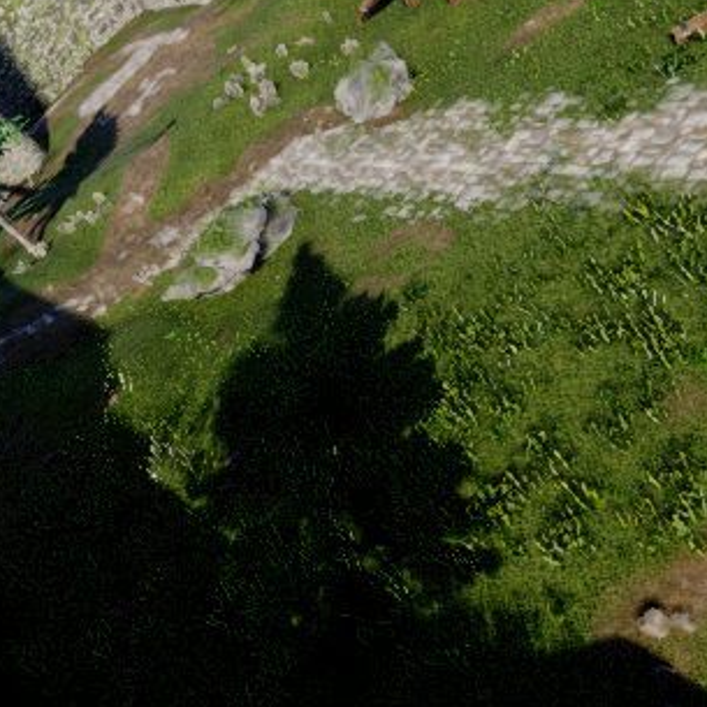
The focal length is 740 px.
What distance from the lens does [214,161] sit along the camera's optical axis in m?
25.6

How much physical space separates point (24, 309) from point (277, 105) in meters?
11.2

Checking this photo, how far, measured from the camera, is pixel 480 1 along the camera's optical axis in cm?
2195

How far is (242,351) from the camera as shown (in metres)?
15.6

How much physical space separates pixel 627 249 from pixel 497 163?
458 cm

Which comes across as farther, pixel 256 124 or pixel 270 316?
pixel 256 124

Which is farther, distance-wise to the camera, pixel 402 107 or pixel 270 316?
pixel 402 107

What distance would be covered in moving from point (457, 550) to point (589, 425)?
250 centimetres

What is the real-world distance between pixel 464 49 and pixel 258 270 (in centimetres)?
818

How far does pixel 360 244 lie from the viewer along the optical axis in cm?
1713

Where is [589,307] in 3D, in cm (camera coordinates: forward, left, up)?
(1220, -353, 70)

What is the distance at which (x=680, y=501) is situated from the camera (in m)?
9.34

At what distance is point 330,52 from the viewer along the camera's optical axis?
26604mm

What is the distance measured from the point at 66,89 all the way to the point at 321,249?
39.3 metres

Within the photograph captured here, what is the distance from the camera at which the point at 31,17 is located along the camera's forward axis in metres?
47.7

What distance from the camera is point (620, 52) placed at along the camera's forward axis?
16693mm

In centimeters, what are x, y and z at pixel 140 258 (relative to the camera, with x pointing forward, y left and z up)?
(2350, 706, 310)

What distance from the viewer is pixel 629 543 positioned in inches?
366

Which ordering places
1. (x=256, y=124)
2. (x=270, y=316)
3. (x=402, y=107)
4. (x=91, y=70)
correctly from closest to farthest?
(x=270, y=316)
(x=402, y=107)
(x=256, y=124)
(x=91, y=70)

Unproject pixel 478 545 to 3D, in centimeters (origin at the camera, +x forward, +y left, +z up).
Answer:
(1026, -160, -260)

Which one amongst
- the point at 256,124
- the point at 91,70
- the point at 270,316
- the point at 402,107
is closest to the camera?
the point at 270,316

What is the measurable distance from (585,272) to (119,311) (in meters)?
14.2
